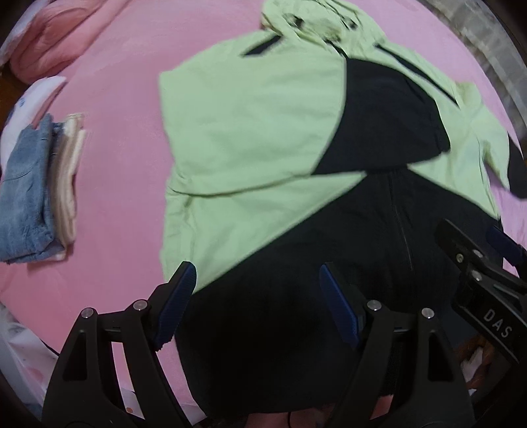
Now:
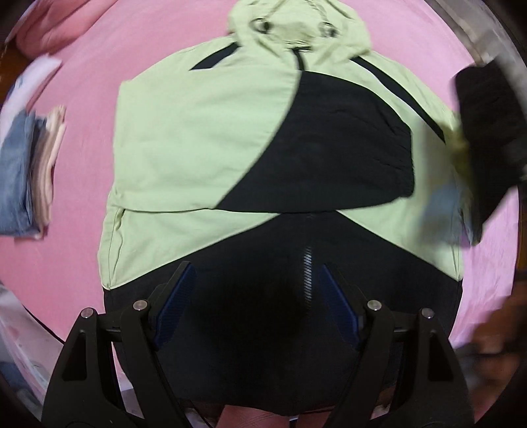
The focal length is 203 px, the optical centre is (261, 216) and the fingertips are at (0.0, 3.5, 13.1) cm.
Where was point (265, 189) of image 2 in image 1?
[350, 151]
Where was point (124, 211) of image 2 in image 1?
[191, 199]
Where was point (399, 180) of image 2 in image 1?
[438, 138]
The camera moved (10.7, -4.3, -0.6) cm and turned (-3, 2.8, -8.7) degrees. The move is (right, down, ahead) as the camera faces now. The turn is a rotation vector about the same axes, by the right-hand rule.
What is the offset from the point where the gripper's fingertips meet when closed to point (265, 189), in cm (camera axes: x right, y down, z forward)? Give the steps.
In image 1: (350, 151)
Lens distortion: too large to triangulate
Depth by eye ≈ 23.5 cm
Right of the camera = (x − centre x) × depth ÷ focal length = (265 − 261) × 23.5 ÷ 203 = 0.5 cm
Down from the camera = (y − centre y) × depth ÷ focal length = (189 − 216) × 23.5 ÷ 203 = -3.1 cm
From the fingertips = (right, down, depth) − fingertips = (0.5, -3.1, 23.5) − (0.0, 3.5, 13.1) = (0.5, -6.6, 10.4) cm
Between the fingers? no
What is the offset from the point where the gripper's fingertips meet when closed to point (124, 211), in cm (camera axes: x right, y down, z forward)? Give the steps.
In image 1: (191, 199)
Lens distortion: too large to triangulate
Depth by eye ≈ 24.4 cm
Right of the camera ≈ -19.9 cm
Down from the camera ≈ -0.7 cm
From the fingertips = (right, down, depth) − fingertips = (-19.9, -0.7, 24.4) − (0.0, 3.5, 13.1) = (-19.9, -4.2, 11.3) cm
Between the fingers? no
